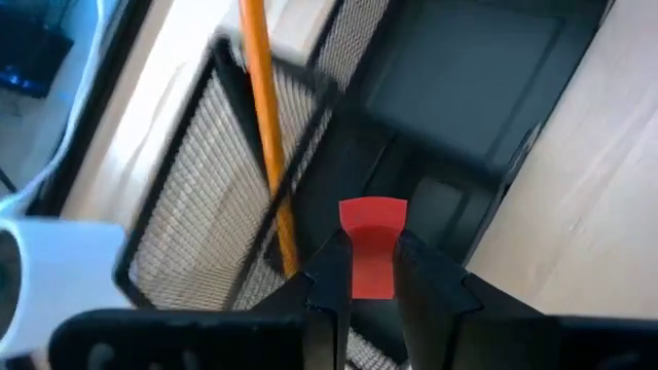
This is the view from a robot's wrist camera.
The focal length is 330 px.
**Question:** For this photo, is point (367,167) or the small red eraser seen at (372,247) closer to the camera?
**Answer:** The small red eraser seen at (372,247)

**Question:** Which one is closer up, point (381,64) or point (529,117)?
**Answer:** Point (529,117)

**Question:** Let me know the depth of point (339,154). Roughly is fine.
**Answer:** 0.20m

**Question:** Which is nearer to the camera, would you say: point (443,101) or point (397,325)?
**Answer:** Point (397,325)

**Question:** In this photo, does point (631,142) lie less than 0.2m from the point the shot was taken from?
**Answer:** Yes

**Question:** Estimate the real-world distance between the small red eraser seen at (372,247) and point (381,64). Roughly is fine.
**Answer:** 0.13m

